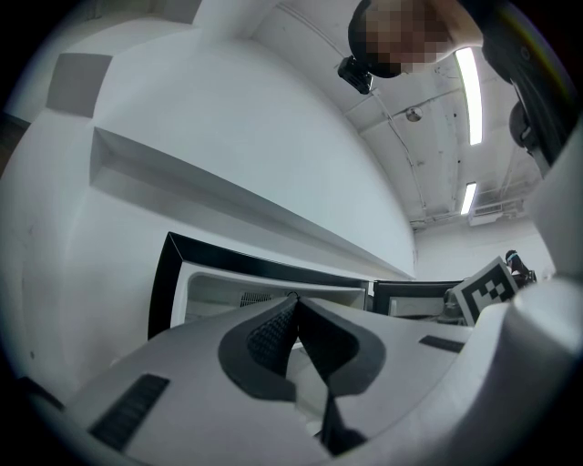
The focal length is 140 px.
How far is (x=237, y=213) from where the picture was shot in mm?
584

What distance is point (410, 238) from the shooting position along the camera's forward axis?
107.59 inches

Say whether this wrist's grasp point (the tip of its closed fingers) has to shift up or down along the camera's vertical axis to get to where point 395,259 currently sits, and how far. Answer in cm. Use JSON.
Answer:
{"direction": "down", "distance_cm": 32.0}

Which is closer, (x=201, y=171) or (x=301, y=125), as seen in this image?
(x=201, y=171)

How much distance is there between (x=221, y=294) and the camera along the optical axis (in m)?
0.290

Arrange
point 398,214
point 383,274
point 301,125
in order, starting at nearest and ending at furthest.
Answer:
point 301,125 → point 383,274 → point 398,214

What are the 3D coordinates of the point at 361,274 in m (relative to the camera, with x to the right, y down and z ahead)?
(0.650, 0.409, 1.203)

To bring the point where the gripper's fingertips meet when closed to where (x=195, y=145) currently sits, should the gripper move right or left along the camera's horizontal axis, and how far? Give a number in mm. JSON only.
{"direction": "left", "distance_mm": 327}

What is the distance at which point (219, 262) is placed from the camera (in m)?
0.128

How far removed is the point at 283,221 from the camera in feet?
2.225

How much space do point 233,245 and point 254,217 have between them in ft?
0.530

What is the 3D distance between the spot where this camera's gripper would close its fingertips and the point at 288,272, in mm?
72

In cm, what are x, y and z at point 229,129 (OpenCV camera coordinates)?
(-24.6, -39.5, 43.0)

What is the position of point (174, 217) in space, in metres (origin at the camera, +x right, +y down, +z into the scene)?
(-0.445, -0.055, 0.421)

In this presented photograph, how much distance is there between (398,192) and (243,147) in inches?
118.50

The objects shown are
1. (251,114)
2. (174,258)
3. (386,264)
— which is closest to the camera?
(174,258)

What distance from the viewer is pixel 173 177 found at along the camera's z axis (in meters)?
0.407

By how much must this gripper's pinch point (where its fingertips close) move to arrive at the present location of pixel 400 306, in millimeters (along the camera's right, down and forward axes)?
(232, 114, 130)

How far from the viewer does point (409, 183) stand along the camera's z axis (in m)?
2.031

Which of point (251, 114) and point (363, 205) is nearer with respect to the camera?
point (251, 114)

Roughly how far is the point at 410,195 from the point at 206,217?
3.382 meters

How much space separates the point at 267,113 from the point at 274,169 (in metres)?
0.348

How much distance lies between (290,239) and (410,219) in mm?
3983

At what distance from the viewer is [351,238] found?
0.836 m

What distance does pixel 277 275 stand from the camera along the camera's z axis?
0.555ft

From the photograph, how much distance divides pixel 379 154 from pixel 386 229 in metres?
1.208

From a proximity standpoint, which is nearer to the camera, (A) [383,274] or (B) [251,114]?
(B) [251,114]
